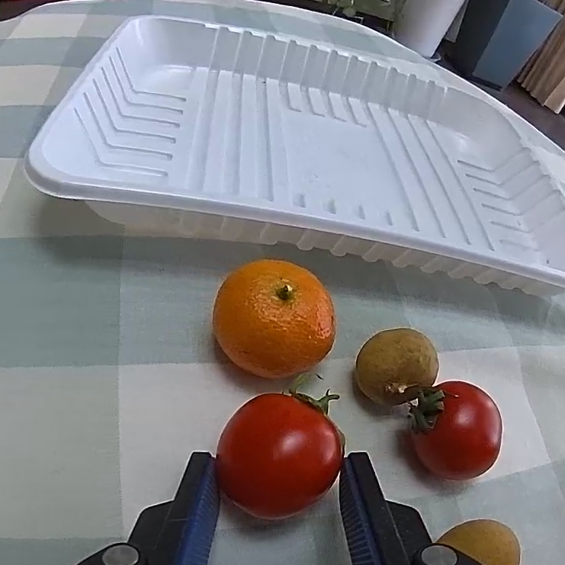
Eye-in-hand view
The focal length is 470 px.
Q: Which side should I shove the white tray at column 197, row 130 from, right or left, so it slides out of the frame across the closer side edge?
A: Right
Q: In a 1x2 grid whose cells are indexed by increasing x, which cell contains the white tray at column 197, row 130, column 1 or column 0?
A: Column 0
